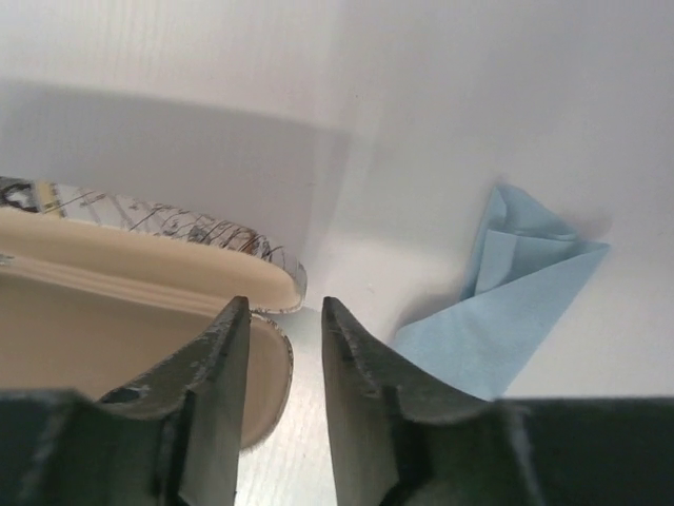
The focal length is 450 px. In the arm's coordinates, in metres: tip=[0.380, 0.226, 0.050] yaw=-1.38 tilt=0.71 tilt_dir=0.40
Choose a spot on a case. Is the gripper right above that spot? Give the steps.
Case: at (117, 271)
Going straight down, the gripper lands at: (291, 294)
Error right in the image ~ -0.073 m
Error up in the image ~ 0.003 m
Image right, in the arm's axes = (cos(yaw), sin(yaw)) = (cos(-1.38), sin(-1.38)) = (0.190, -0.982)
Image up, in the arm's axes = (-sin(yaw), cos(yaw)) = (0.982, 0.190)
Move = error right * image right + error up * image up = -0.073 * (0.190, -0.982) + 0.003 * (0.982, 0.190) = (-0.011, 0.072) m
Goal = tip + move = (0.380, 0.226) + (-0.011, 0.072) = (0.369, 0.298) m
Length of the move = sqrt((-0.011)**2 + 0.072**2) = 0.073 m
Lined up (within 0.02 m)? 0.073 >= 0.02, so no
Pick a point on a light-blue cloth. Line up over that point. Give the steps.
Light-blue cloth: at (474, 343)
Going straight down, the gripper lands at: (291, 294)
Error right in the image ~ 0.066 m
Error up in the image ~ -0.020 m
Image right, in the arm's axes = (cos(yaw), sin(yaw)) = (cos(-1.38), sin(-1.38)) = (0.190, -0.982)
Image up, in the arm's axes = (-sin(yaw), cos(yaw)) = (0.982, 0.190)
Move = error right * image right + error up * image up = 0.066 * (0.190, -0.982) + (-0.020) * (0.982, 0.190) = (-0.007, -0.069) m
Goal = tip + move = (0.380, 0.226) + (-0.007, -0.069) = (0.373, 0.157) m
Length of the move = sqrt((-0.007)**2 + (-0.069)**2) = 0.069 m
Lined up before the move (within 0.02 m)? 0.069 >= 0.02, so no
